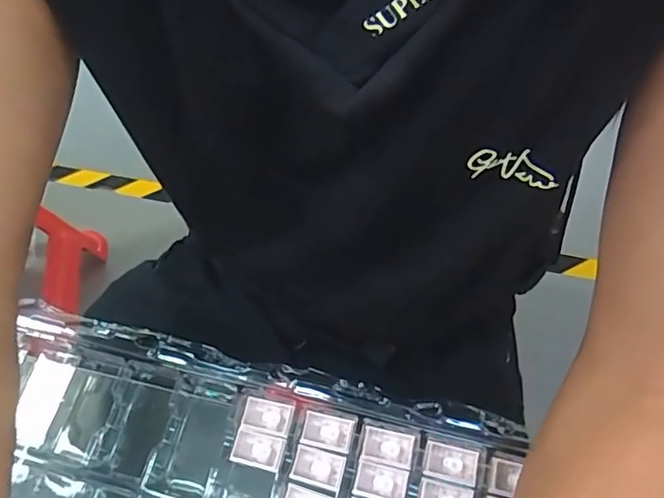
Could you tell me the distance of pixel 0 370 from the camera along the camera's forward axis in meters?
0.279

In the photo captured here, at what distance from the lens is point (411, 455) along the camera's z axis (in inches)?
14.20

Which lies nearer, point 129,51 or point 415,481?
point 129,51

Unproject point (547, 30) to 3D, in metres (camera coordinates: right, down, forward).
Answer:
(0.079, -0.080, 0.198)

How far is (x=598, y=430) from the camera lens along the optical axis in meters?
0.259

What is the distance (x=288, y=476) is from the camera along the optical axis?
0.356 meters

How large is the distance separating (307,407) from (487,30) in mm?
269

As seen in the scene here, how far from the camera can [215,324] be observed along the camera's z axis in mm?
529

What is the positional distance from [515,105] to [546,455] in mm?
178

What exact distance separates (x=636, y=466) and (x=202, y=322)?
0.391 meters

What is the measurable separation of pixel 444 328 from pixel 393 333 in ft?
0.142

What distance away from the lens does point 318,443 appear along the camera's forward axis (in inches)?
14.55

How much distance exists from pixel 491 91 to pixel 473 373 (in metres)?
0.346

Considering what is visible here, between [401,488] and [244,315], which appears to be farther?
[244,315]

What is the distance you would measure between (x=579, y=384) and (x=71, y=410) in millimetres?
339

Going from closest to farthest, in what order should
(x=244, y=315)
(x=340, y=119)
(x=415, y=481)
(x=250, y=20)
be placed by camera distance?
(x=250, y=20), (x=340, y=119), (x=415, y=481), (x=244, y=315)

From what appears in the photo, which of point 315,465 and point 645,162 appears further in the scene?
point 315,465

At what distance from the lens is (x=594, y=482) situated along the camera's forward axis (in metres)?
0.250

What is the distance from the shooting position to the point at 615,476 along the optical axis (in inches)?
9.64

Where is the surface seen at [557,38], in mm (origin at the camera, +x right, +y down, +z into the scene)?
(83, -77, 199)

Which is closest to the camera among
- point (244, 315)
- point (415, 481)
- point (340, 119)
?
point (340, 119)

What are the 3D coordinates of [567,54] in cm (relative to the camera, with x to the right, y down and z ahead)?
(8.8, -7.3, 20.3)

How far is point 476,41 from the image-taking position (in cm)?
20.5
